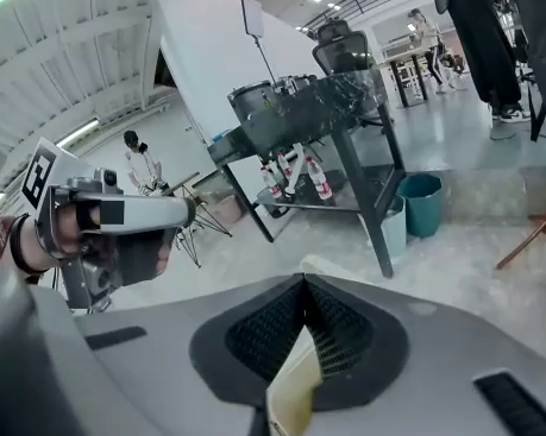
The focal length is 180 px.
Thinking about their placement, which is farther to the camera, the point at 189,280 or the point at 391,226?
the point at 189,280

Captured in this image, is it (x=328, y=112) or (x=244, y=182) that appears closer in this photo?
(x=328, y=112)

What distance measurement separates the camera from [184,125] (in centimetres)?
435.4

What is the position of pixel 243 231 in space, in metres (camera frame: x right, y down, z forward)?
(-0.318, 0.142, 1.951)

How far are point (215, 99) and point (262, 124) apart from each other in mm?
1224

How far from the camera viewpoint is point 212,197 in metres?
3.084

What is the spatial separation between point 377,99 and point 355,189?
39.1 centimetres

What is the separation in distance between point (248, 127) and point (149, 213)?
65.7 cm

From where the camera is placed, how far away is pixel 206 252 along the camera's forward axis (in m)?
1.978

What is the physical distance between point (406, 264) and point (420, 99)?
295.5 cm

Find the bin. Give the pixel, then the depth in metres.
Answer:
[396,232], 0.685 metres

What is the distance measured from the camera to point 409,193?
78.0 cm

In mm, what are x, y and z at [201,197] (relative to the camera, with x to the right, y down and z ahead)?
(-1552, -409, 3836)

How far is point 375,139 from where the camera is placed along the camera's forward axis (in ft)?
4.721

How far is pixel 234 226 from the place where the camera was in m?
2.144

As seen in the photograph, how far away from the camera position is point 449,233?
0.667 metres

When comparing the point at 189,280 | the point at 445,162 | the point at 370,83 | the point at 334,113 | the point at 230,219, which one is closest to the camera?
the point at 334,113

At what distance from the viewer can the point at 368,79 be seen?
46.7 cm
